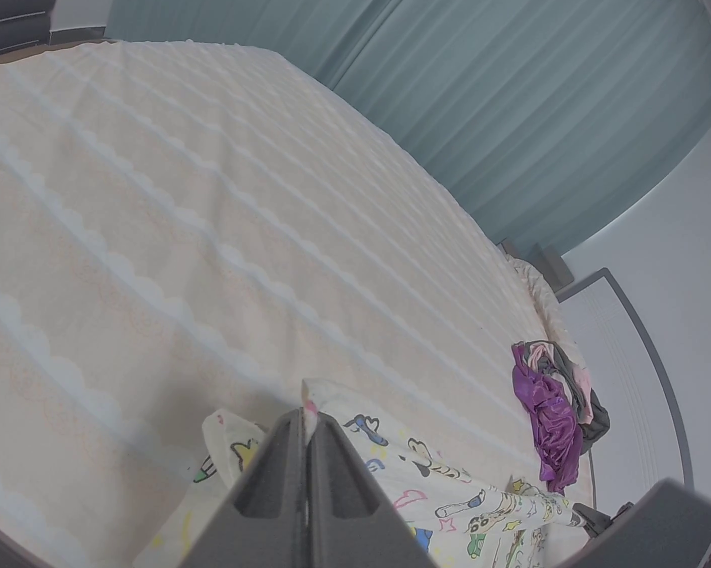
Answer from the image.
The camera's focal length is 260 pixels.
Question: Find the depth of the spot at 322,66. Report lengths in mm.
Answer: The distance between the lens and the spot at 322,66 is 1050 mm.

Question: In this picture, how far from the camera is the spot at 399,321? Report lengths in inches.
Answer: The spot at 399,321 is at a depth of 13.1 in.

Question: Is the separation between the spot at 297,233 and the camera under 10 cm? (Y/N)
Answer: N

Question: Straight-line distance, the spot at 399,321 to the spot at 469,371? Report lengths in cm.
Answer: The straight-line distance between the spot at 399,321 and the spot at 469,371 is 16.9 cm.

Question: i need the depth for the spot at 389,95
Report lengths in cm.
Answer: Relative to the camera, the spot at 389,95 sits at a depth of 112.6 cm.

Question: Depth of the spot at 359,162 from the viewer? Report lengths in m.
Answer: The depth of the spot at 359,162 is 0.570 m.

